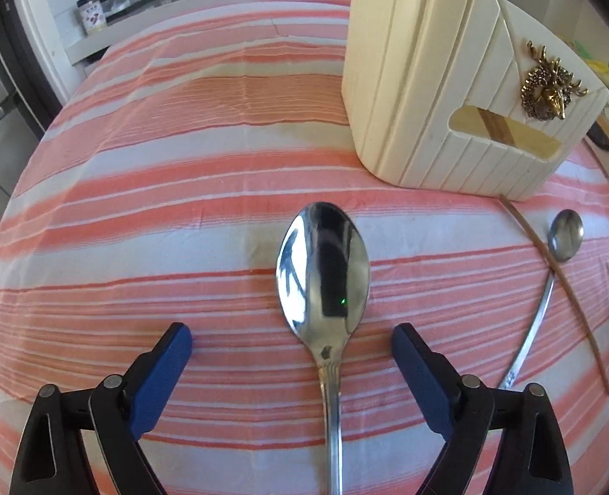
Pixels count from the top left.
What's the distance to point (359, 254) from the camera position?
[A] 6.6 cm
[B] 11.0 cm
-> [B]
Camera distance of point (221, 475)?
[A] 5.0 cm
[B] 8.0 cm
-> [B]
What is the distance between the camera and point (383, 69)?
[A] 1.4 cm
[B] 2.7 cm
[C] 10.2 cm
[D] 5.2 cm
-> [C]
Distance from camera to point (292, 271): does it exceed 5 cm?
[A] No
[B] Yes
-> [B]
